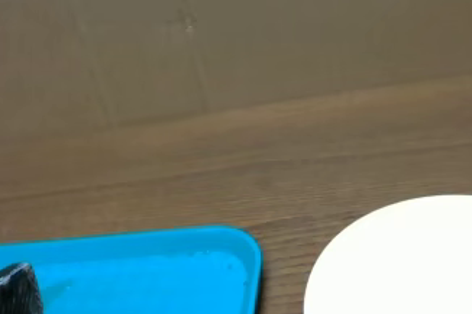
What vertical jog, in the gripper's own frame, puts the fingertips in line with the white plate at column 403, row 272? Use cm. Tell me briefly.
Move 15.9 cm down.

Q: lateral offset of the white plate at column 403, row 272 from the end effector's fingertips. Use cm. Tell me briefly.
9.5 cm to the right, roughly.

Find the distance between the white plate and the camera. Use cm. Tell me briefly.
That's 32.1 cm.

